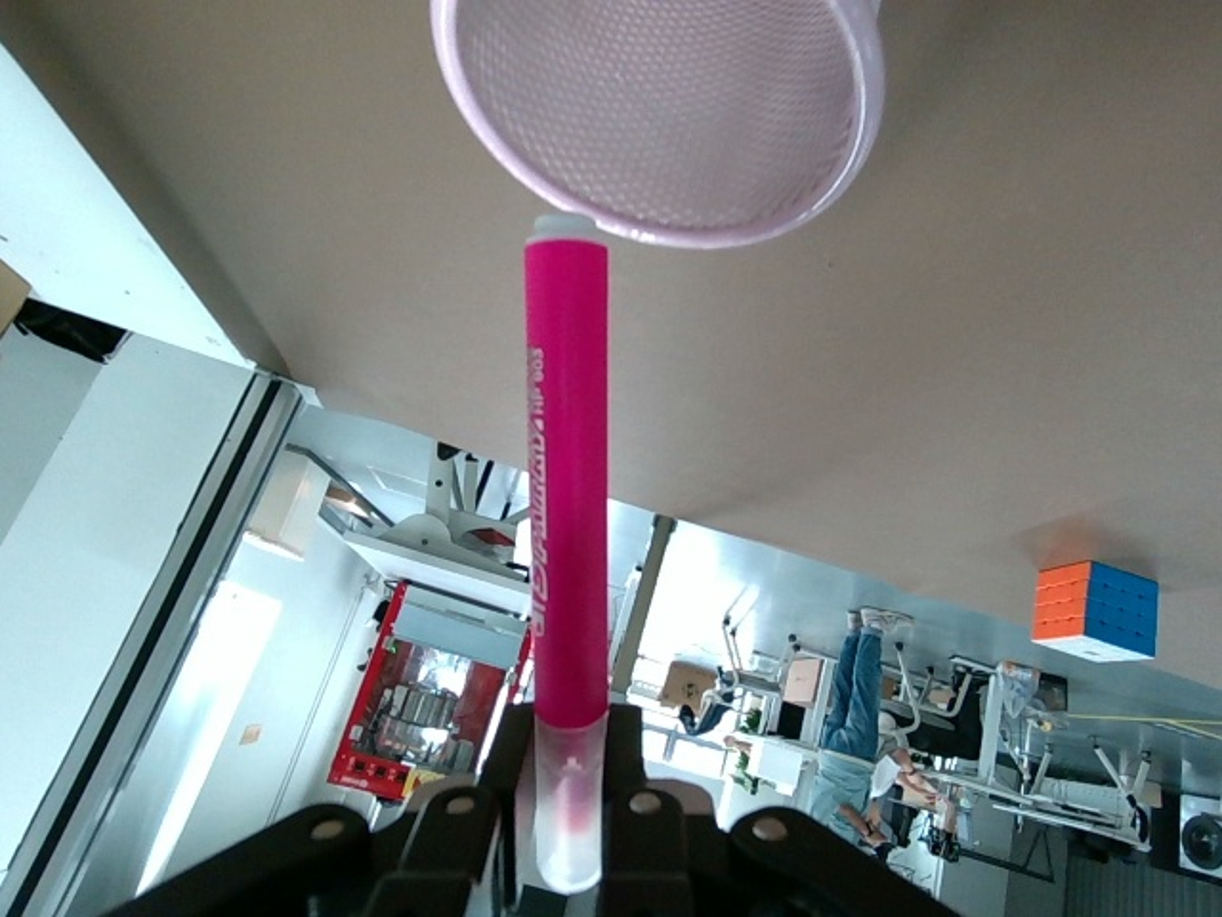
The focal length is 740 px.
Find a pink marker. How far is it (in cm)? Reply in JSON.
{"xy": [566, 256], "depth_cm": 13.6}
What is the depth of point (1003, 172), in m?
0.26
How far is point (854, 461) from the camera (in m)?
0.51
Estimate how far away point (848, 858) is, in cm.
10.3
